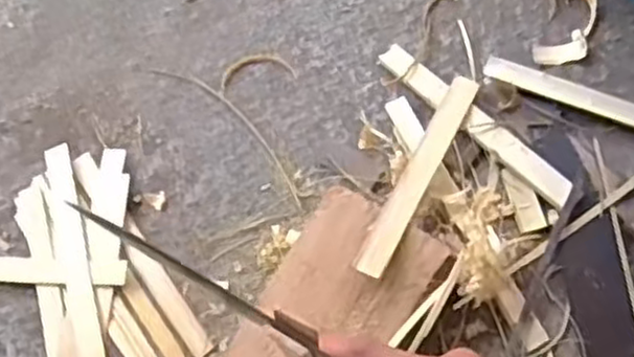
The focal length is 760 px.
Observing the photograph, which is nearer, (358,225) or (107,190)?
(358,225)

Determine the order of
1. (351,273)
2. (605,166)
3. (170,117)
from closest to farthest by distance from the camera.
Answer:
(351,273)
(605,166)
(170,117)

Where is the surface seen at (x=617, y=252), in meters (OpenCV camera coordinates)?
(0.255, 0.063, 0.633)

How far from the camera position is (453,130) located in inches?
26.58

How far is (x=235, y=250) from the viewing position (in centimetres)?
69.4

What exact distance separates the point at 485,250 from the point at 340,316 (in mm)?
126

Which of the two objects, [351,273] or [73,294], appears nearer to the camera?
[351,273]

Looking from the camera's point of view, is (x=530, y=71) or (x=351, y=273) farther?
(x=530, y=71)

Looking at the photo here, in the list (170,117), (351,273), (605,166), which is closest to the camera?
(351,273)

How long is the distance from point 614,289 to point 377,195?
0.708 feet

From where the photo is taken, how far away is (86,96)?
0.767 metres

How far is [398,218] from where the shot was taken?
609 millimetres

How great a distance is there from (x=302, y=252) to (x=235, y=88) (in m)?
0.202

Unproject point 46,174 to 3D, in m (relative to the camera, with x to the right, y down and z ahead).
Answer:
(-0.250, -0.005, 0.731)

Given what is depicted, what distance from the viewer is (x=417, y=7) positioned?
2.451 feet

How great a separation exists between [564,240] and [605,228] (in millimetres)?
37

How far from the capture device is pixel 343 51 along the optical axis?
0.745 metres

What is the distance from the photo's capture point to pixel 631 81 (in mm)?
701

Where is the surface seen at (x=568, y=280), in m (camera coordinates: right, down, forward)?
(0.211, 0.085, 0.632)

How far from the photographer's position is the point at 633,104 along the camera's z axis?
2.214 feet

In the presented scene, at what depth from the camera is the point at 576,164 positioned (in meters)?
0.654

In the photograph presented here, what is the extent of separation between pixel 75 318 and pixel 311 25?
0.347 m

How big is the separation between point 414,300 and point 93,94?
0.383 metres
